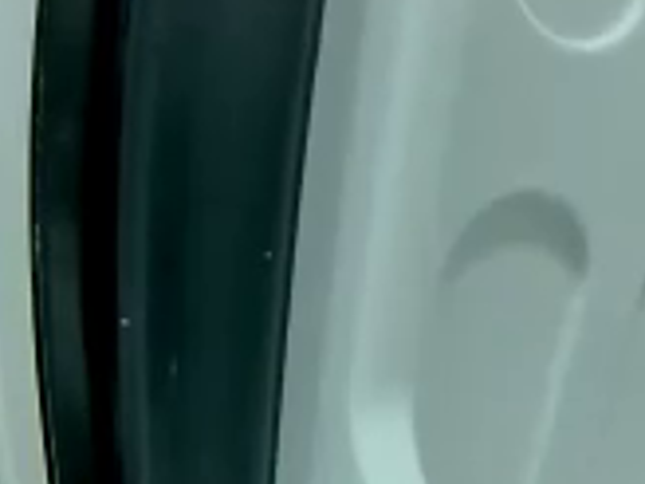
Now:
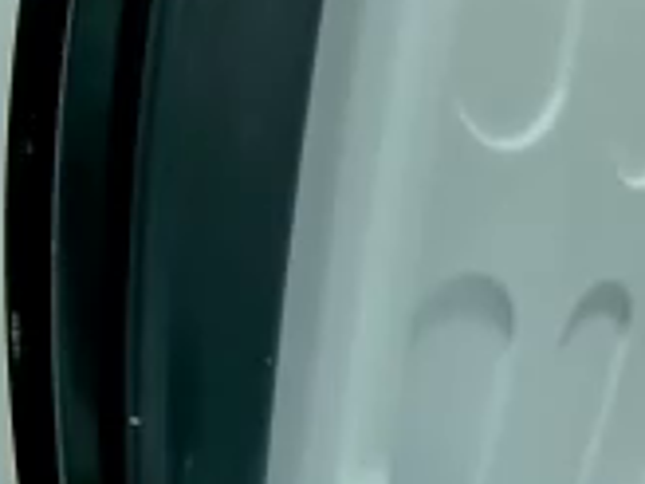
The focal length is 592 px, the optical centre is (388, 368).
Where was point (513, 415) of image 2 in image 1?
[584, 369]
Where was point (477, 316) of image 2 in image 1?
[545, 246]
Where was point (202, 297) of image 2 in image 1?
[196, 178]
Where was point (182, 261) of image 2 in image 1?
[172, 135]
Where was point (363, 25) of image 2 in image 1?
out of view
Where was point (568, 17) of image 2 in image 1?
out of view
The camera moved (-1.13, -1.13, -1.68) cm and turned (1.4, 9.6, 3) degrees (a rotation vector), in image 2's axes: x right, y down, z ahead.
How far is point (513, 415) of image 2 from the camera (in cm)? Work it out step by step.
Same point in image 1: (584, 369)
Lens distortion: small
With the camera's turn undone = (584, 369) rotated by (-1.4, -9.6, -3) degrees = (479, 376)
Parallax in y = 376 - 415 = -39 px
Pixels from centre = 376 - 368 = 8 px
Depth = (focal length * move down - pixels from centre * move ahead) / parallax = (592 * (-1.13) - 8 * (-1.68)) / (-39) = (-668.96 - (-13.44)) / (-39) = -655.52 / (-39) = 16.8 cm
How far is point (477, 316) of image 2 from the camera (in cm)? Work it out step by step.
Same point in image 1: (545, 246)
Lens distortion: small
With the camera's turn undone = (545, 246) rotated by (-1.4, -9.6, -3) degrees = (436, 259)
Parallax in y = 259 - 316 = -57 px
Pixels from centre = 259 - 368 = -109 px
Depth = (focal length * move down - pixels from centre * move ahead) / parallax = (592 * (-1.13) - (-109) * (-1.68)) / (-57) = (-668.96 - 183.12) / (-57) = -852.08 / (-57) = 14.9 cm
